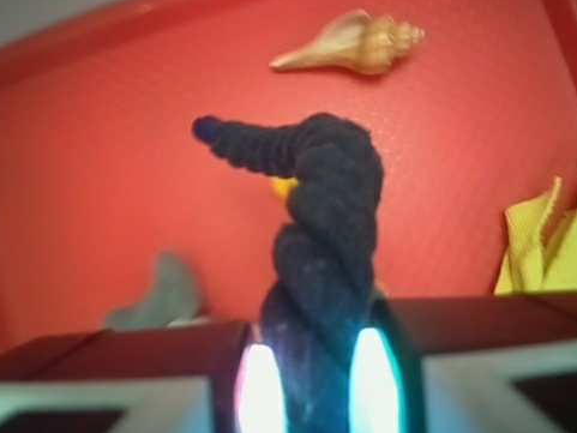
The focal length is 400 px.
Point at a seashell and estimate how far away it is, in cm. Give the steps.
Position in the image: (361, 43)
Opposite edges: (346, 67), (349, 12)
Apparent size = √((349 - 346)² + (67 - 12)²) = 55 px
Physical size ≈ 3.0 cm
Depth = focal length × physical size / apparent size = 400 × 3.0 / 55 = 21.8 cm
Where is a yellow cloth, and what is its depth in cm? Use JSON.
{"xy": [574, 262], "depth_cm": 21.0}
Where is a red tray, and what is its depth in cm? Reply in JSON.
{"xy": [84, 175], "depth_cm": 24.0}
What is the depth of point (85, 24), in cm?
23.6
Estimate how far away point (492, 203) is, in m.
0.23
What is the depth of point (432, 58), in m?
0.24
